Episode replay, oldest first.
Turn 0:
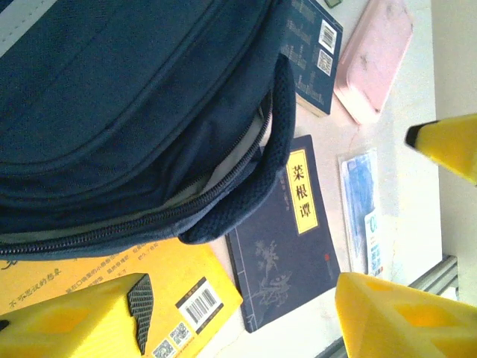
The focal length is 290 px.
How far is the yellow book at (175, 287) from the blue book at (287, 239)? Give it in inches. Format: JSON {"value_in": 5.3}
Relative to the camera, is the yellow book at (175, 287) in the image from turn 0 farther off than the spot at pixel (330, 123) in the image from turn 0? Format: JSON {"value": false}
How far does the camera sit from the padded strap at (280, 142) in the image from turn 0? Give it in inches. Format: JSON {"value_in": 7.7}
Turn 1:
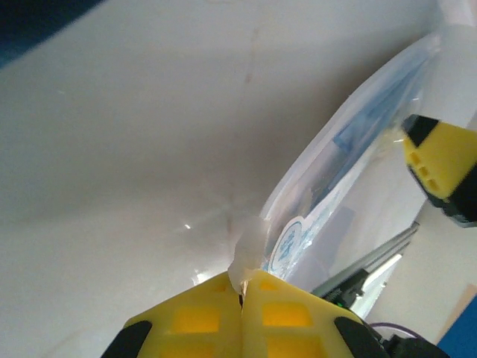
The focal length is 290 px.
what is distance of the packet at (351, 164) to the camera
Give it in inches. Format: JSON {"value_in": 8.2}
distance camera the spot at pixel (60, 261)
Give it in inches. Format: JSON {"value_in": 3.8}
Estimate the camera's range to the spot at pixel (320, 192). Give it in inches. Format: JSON {"value_in": 7.6}
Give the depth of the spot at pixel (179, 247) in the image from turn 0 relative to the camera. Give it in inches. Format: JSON {"value_in": 9.7}
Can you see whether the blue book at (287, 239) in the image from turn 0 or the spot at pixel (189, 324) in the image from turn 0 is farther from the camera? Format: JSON {"value": "blue book at (287, 239) in the image from turn 0"}
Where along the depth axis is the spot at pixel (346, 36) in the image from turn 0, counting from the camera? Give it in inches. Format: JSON {"value_in": 15.5}
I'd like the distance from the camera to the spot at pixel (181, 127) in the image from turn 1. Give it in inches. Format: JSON {"value_in": 4.2}
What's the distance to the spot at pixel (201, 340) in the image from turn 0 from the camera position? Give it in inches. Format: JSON {"value_in": 10.2}
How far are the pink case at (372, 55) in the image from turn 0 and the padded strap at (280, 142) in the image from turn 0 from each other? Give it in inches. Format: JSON {"value_in": 11.0}
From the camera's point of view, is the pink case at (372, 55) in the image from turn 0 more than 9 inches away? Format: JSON {"value": true}
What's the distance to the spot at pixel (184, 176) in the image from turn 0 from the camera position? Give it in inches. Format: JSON {"value_in": 7.1}
